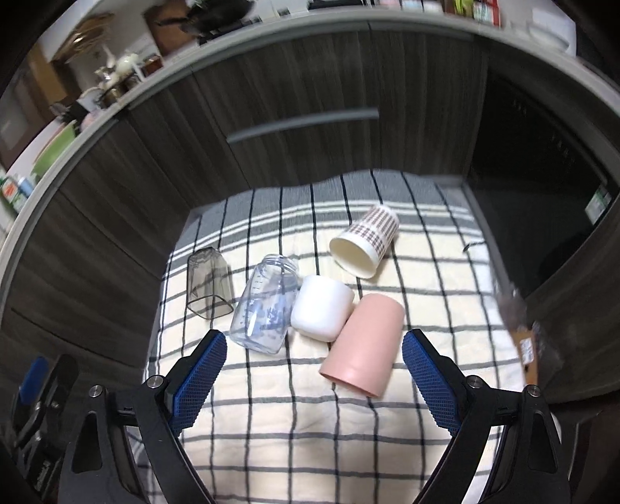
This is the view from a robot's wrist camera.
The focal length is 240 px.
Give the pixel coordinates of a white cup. (321, 307)
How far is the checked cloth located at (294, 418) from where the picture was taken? 10.1 in
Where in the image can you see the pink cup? (364, 342)
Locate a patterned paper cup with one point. (365, 242)
